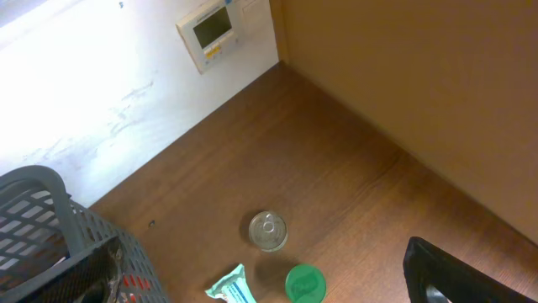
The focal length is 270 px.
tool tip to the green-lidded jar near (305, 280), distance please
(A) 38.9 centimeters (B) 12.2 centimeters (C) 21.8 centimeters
A
